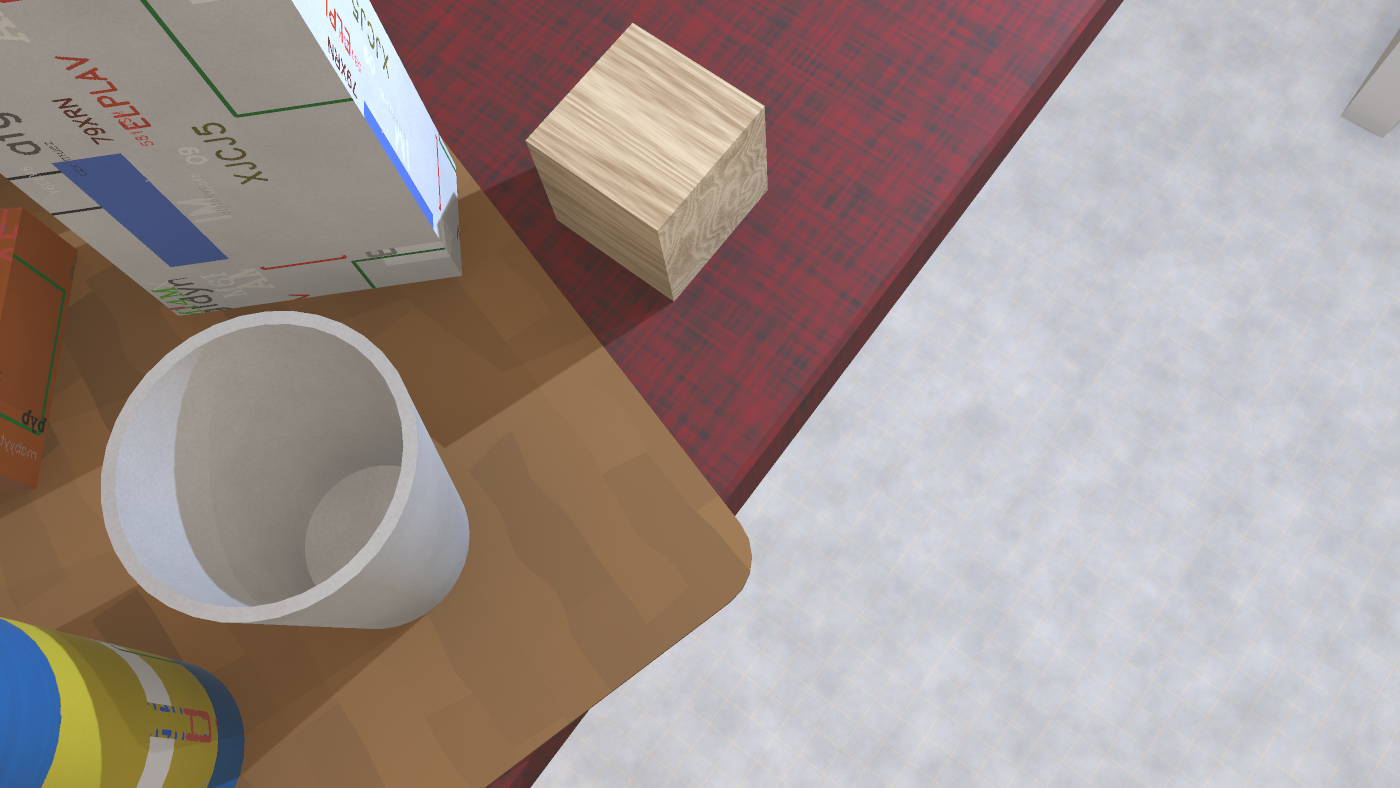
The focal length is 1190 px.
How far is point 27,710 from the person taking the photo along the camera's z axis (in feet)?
0.705

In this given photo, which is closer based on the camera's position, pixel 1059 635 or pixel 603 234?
pixel 603 234

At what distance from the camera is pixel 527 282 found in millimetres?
336

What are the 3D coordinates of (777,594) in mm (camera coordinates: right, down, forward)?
(78, 201, 1190)

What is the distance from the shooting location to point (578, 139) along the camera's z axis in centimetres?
30.2

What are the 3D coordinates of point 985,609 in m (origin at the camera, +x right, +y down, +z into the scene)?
(0.281, 0.212, 1.170)

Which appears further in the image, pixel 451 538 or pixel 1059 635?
pixel 1059 635

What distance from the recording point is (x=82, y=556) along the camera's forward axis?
31.9 cm

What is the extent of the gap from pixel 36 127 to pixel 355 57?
0.067 metres

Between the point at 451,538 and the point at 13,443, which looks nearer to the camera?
the point at 451,538

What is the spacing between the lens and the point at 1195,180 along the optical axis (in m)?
1.305

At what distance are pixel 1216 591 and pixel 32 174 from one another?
1.134 m

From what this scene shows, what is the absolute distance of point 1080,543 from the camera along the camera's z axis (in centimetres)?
118.5

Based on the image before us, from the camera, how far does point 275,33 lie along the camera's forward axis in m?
0.231

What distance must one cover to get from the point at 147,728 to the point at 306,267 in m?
0.126

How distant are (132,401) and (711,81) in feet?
0.514

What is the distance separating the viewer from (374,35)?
278 millimetres
